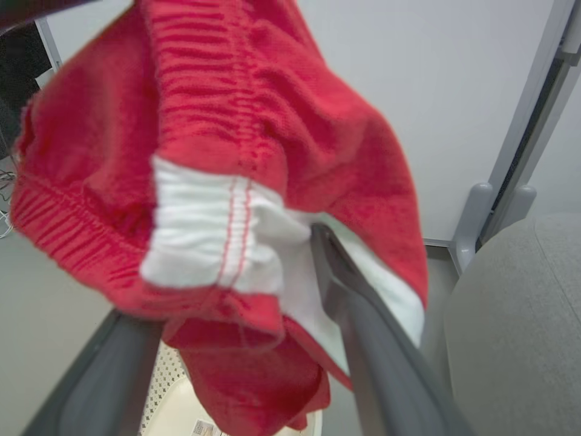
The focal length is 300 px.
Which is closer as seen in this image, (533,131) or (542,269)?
(542,269)

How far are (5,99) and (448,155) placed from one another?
1704 mm

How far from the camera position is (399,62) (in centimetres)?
54.3

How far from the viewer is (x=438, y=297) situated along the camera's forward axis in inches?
28.30

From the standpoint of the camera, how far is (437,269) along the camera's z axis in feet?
2.579

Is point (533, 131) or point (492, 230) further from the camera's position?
point (492, 230)

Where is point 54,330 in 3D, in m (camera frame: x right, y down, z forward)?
(-0.551, 0.264, 0.621)

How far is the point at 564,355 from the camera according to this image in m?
0.269

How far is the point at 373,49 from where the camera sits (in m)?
0.535

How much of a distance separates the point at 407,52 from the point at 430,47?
3.7 centimetres

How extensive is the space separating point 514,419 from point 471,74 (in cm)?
51.4

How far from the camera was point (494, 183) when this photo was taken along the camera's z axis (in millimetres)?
652

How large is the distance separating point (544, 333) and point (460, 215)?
0.458 m

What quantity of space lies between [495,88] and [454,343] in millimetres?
437

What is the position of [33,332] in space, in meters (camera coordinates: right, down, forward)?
(-0.602, 0.270, 0.615)

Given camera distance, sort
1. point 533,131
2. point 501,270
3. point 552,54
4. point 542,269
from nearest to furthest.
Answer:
point 542,269, point 501,270, point 552,54, point 533,131

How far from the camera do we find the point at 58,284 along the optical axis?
0.728 m

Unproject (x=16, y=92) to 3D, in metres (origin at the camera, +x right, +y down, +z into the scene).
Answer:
(-1.240, -0.569, 1.158)

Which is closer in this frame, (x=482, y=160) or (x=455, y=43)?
(x=455, y=43)

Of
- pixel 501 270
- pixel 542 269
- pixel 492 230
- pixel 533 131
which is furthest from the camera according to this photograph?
pixel 492 230

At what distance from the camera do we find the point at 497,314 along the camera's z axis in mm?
364

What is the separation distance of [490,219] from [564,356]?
50.2 cm

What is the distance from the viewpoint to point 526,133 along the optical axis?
23.16 inches
